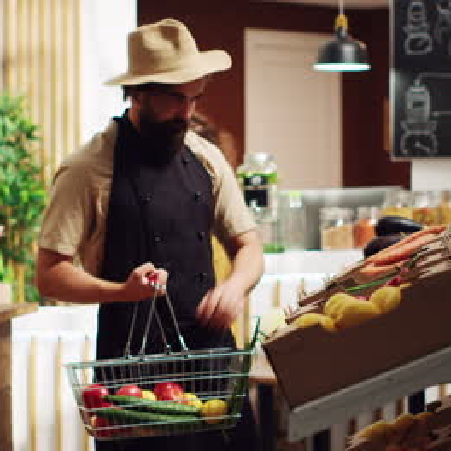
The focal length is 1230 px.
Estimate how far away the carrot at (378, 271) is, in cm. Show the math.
Endpoints: (360, 271), (396, 270)
Physical size ≈ 7.3 cm
Apparent size = √((396 - 360)² + (271 - 270)²) = 36 px
Distance from the camera = focal length × physical size / apparent size = 1230 × 7.3 / 36 = 249.4 cm
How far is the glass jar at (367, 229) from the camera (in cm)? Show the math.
Endpoints: (368, 206), (360, 248)
Physical size ≈ 23.6 cm
Apparent size = √((368 - 360)² + (248 - 206)²) = 43 px
Distance from the camera = focal length × physical size / apparent size = 1230 × 23.6 / 43 = 675.1 cm
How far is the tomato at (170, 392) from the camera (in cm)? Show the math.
Endpoints: (153, 391), (184, 391)
Physical size ≈ 6.6 cm
Apparent size = 184 - 153 = 31 px
Distance from the camera = focal length × physical size / apparent size = 1230 × 6.6 / 31 = 261.9 cm
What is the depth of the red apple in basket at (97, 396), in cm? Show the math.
Endpoints: (81, 393), (109, 393)
Physical size ≈ 5.6 cm
Apparent size = 109 - 81 = 28 px
Distance from the camera = focal length × physical size / apparent size = 1230 × 5.6 / 28 = 246.0 cm
